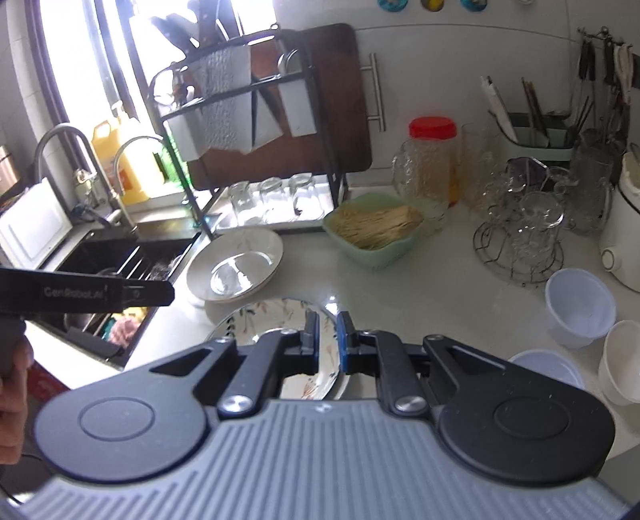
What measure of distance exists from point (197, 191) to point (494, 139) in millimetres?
661

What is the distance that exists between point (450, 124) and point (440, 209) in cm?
16.0

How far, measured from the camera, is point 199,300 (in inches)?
19.15

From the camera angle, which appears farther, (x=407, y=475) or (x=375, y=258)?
(x=375, y=258)

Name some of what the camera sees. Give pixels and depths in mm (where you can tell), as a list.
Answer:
- pale countertop [400,288]: 422 mm
- translucent plastic cup [580,305]
- white cup [622,368]

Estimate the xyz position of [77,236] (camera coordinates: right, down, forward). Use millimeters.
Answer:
(-999, -35, 892)

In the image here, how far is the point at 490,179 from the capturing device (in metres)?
0.442

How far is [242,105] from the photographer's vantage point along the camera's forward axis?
0.434 meters

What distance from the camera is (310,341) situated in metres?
0.103

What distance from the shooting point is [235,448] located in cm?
4.1

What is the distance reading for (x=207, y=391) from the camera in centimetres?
6.3

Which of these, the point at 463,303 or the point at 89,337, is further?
the point at 89,337

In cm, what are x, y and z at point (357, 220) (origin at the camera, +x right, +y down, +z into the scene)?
(5.6, -4.0, 46.8)

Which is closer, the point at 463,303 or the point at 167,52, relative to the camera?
the point at 463,303

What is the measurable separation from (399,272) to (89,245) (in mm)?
1062

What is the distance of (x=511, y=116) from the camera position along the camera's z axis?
18.34 inches

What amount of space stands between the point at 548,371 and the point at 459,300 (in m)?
0.169

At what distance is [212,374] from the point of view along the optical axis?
0.225 ft
